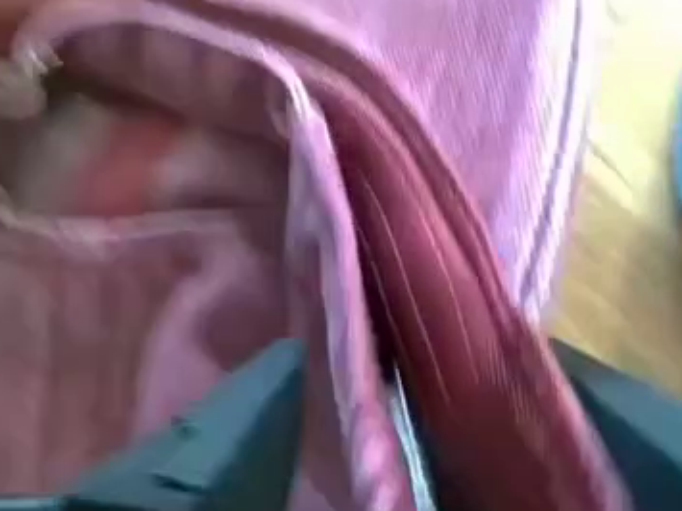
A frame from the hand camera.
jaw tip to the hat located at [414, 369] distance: 0.5 centimeters
